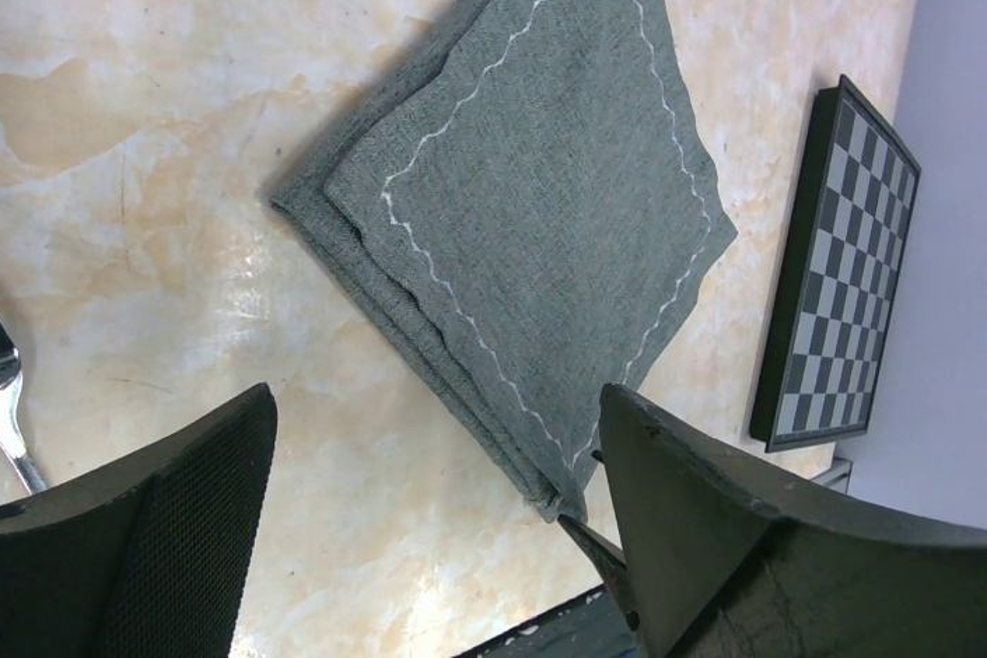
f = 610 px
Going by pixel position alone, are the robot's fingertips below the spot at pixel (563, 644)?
No
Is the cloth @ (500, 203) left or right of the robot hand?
Right
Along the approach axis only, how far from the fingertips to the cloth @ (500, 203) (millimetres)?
147 millimetres
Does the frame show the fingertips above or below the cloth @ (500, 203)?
Below
